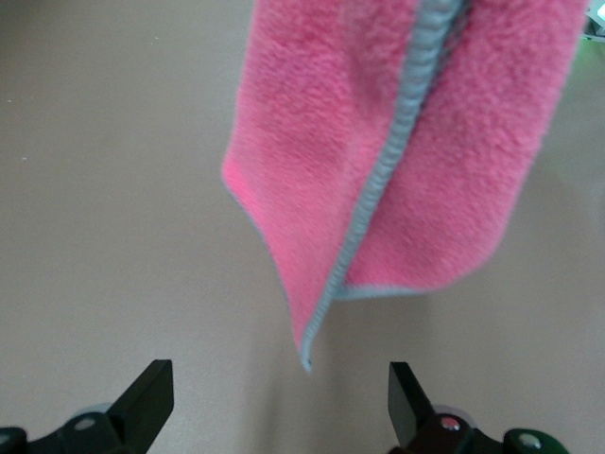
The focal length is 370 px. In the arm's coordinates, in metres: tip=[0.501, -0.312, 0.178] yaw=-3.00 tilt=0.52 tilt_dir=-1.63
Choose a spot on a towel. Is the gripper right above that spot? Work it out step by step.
Towel: pixel (393, 117)
Spot straight below the gripper: (273, 383)
Gap right in the picture ≈ 0.035 m
Gap up in the picture ≈ 0.077 m
Picture right, in the arm's axes = (cos(yaw), sin(yaw)) = (cos(-3.00), sin(-3.00)) = (-0.990, -0.141)
Picture up, in the arm's axes = (-sin(yaw), cos(yaw)) = (0.141, -0.990)
Move = gap right × picture right + gap up × picture up = 0.035 × (-0.990, -0.141) + 0.077 × (0.141, -0.990) = (-0.024, -0.081) m
New position = tip + move = (0.501, -0.312) + (-0.024, -0.081) = (0.477, -0.393) m
Length of the move = √((-0.024)² + (-0.081)²) = 0.084 m
Lined up (within 0.02 m)? 0.084 ≥ 0.02, so no
